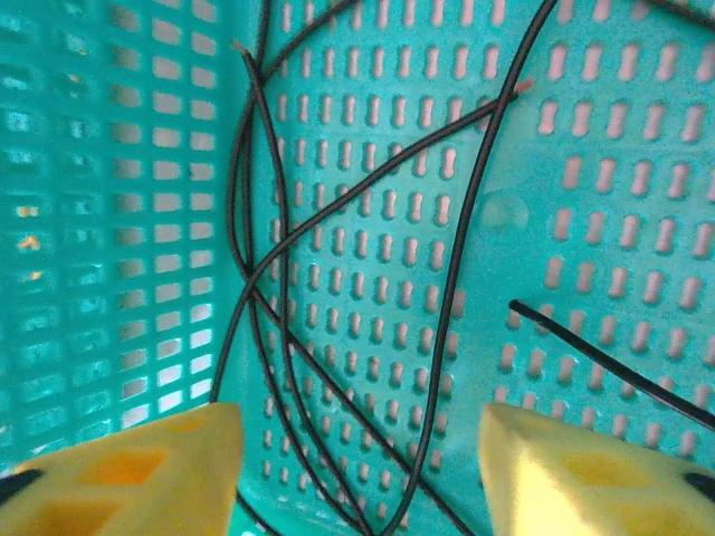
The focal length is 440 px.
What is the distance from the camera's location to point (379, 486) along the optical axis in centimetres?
17.1

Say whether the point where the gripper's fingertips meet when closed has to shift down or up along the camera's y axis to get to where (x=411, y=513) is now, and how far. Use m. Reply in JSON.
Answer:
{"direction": "down", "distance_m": 0.061}

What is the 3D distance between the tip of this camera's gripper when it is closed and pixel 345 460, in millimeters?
94

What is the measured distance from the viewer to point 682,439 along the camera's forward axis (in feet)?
0.42

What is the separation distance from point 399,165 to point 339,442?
11.0cm

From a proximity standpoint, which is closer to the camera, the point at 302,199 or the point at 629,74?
the point at 629,74

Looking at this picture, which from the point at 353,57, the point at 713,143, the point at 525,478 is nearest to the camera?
the point at 525,478

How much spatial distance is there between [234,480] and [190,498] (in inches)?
0.91

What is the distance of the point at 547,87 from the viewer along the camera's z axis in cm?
12.5

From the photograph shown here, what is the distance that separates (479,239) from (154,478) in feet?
0.36

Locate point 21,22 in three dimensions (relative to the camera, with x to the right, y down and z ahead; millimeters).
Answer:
(-81, -60, 106)

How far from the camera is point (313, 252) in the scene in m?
0.16

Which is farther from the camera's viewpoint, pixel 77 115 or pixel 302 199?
pixel 302 199

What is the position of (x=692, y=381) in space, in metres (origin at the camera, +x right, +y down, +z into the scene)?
(0.097, 0.032, 0.125)

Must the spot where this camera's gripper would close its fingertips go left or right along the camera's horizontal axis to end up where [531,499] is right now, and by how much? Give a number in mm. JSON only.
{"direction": "right", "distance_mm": 27}

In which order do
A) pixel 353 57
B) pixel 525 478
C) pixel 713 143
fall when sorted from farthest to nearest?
pixel 353 57 > pixel 713 143 > pixel 525 478

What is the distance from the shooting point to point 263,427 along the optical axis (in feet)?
0.62

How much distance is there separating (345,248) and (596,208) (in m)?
0.08

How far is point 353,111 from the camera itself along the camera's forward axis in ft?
0.49

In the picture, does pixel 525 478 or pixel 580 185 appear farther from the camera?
pixel 580 185

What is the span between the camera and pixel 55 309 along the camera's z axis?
12.5 cm

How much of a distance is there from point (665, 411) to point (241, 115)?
0.549 ft

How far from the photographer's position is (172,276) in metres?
0.15

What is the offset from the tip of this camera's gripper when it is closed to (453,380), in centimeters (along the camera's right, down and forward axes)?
(3.3, 0.5, 5.8)

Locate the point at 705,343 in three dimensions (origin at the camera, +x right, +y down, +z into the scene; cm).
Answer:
(9.8, 2.1, 12.2)

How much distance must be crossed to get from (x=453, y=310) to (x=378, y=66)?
0.08 meters

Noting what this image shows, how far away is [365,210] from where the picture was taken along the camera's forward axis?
15.4 cm
